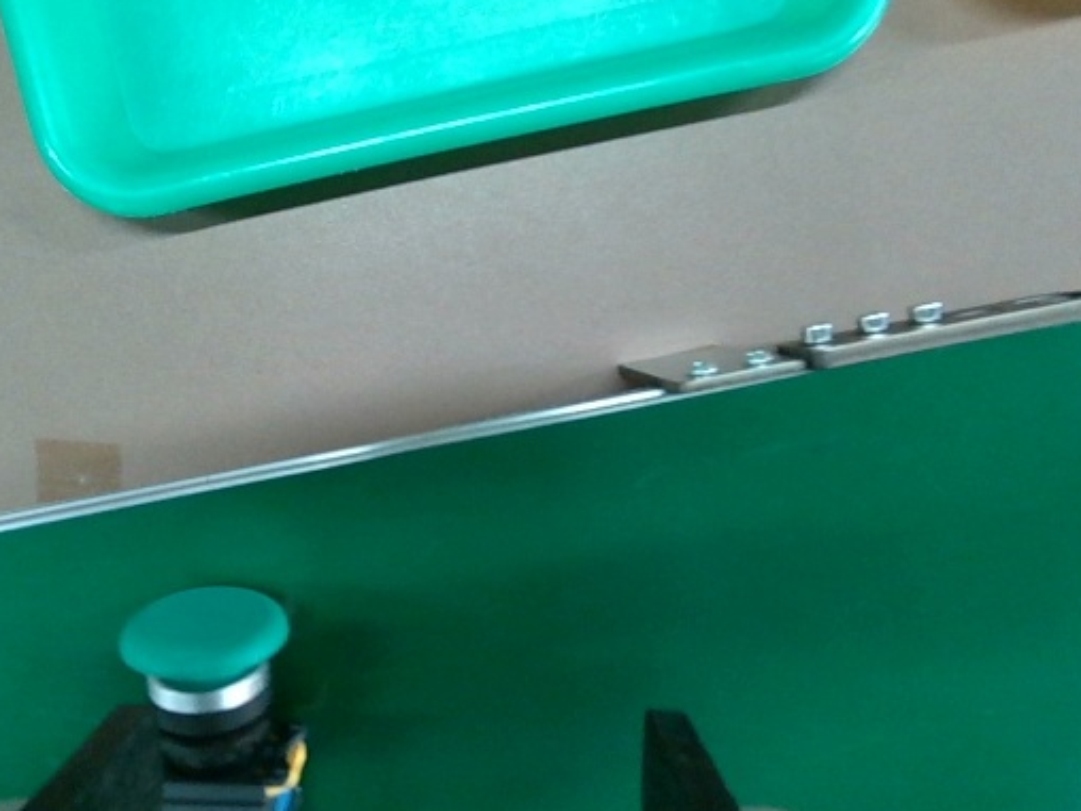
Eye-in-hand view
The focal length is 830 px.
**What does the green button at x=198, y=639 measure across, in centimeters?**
4.1

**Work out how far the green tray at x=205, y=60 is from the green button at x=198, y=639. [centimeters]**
17.8

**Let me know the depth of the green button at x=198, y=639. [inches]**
7.8

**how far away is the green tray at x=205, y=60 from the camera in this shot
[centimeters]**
25.8

